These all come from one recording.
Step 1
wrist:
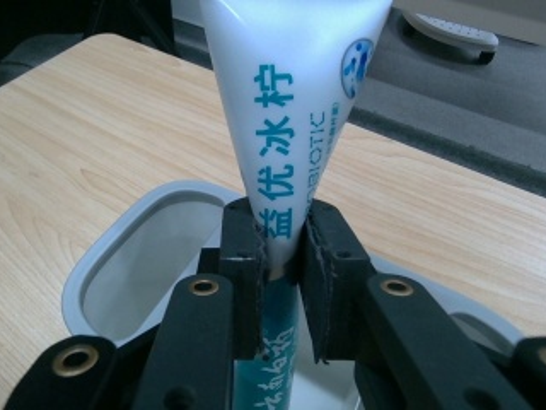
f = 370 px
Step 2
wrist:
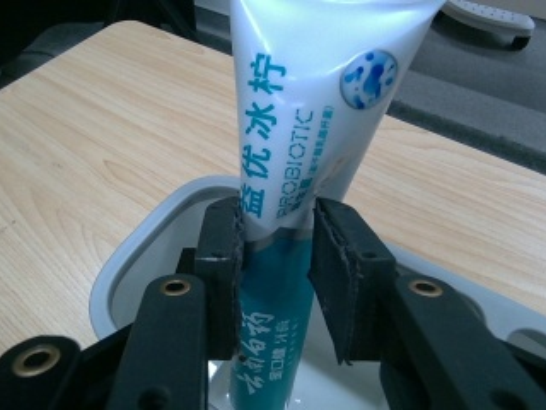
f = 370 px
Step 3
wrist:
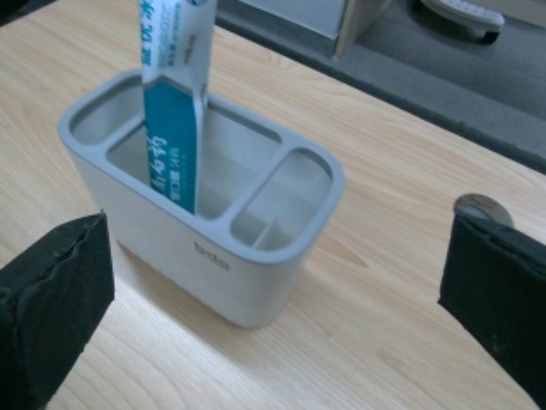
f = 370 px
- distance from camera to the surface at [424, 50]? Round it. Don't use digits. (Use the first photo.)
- one hundred fifty-eight centimetres
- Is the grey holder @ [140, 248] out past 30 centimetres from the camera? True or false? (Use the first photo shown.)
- false
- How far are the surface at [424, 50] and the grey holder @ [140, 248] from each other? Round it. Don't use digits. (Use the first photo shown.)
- one hundred seventy-one centimetres
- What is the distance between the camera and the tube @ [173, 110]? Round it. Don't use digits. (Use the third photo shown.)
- nineteen centimetres
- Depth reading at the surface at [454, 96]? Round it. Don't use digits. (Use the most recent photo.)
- one hundred thirty-four centimetres
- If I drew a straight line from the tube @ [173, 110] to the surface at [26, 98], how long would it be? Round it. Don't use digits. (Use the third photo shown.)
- twenty-six centimetres
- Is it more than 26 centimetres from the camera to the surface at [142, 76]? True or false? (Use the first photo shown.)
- true
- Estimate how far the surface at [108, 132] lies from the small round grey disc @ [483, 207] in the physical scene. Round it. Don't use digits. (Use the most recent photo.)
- thirty-one centimetres
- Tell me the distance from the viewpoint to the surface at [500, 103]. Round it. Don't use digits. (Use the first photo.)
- one hundred thirty-eight centimetres
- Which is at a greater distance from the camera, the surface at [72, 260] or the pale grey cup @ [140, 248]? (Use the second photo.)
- the surface at [72, 260]
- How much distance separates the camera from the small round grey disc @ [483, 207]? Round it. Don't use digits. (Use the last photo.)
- thirty-four centimetres
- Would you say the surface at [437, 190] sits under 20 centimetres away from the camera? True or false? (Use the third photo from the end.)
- false
